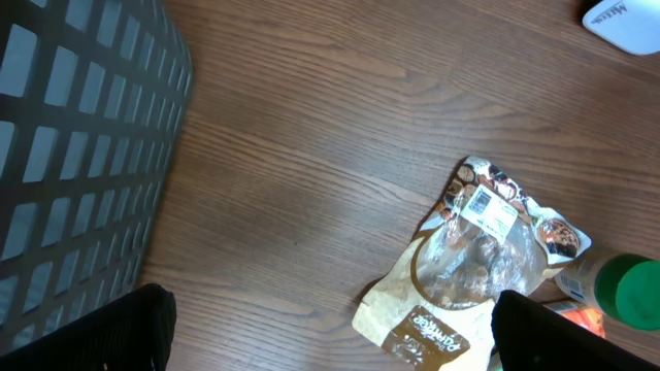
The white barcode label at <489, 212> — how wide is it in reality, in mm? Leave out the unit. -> 48
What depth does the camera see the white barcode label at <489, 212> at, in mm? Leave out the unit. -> 346
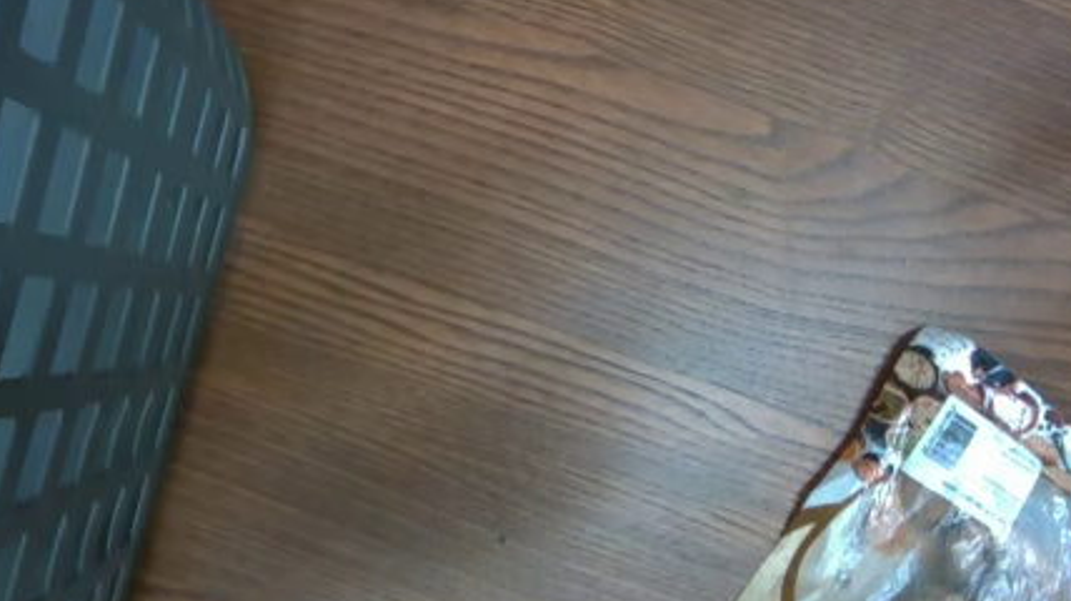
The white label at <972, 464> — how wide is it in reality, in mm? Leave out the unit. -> 49
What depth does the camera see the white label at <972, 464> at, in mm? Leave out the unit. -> 346
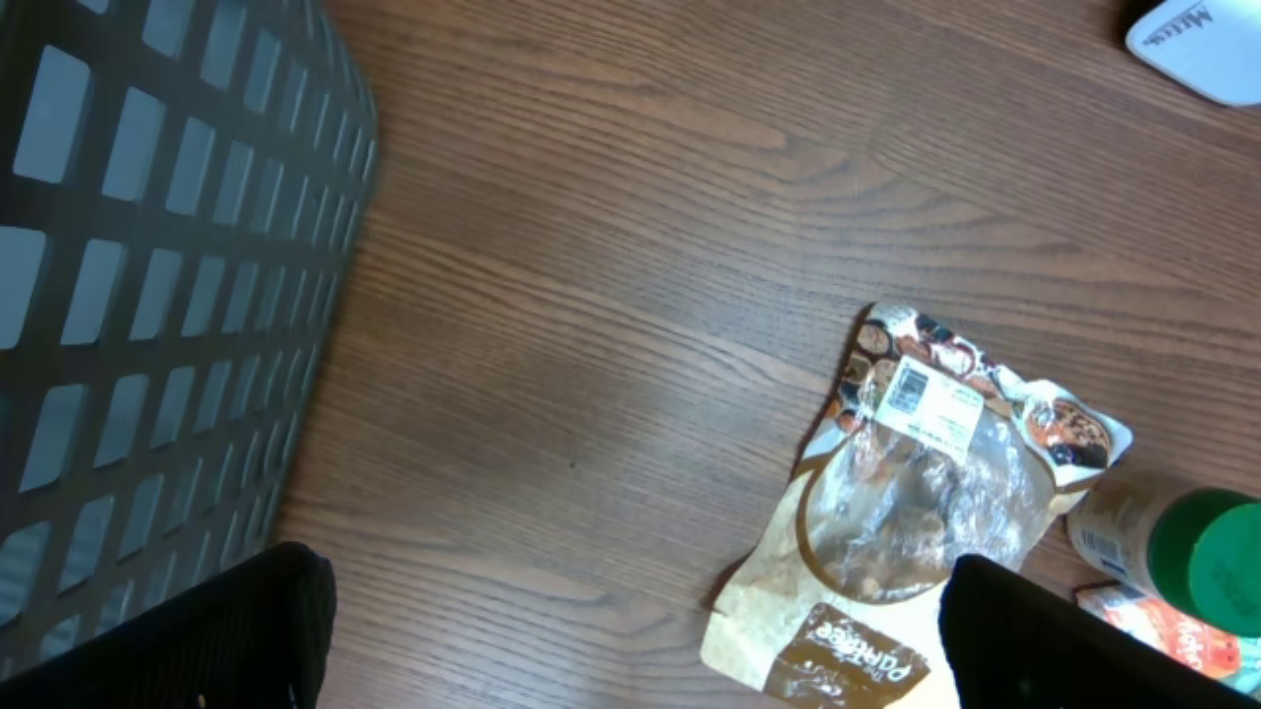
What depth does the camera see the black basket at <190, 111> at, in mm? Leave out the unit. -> 174
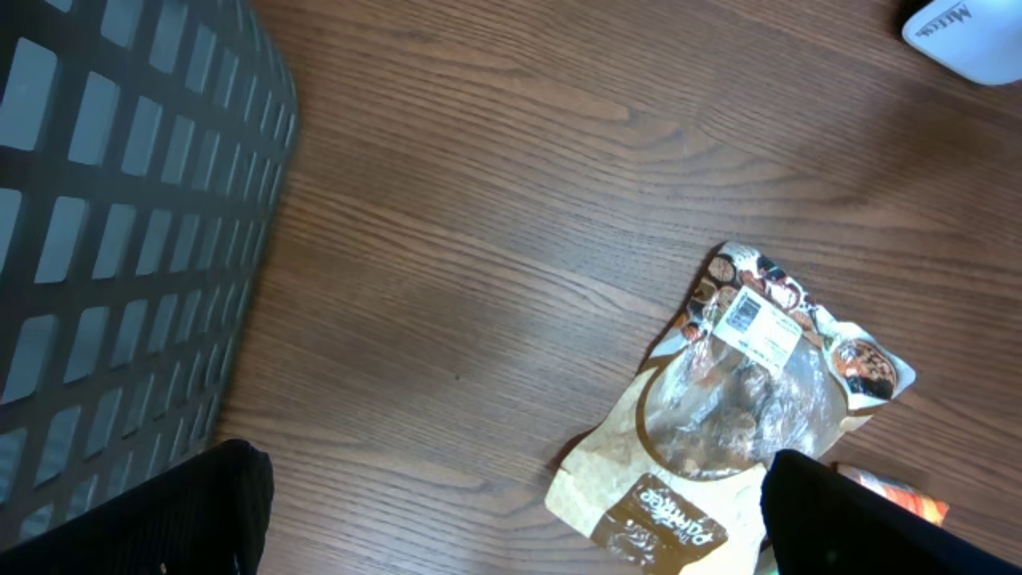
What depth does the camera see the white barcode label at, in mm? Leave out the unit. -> 346
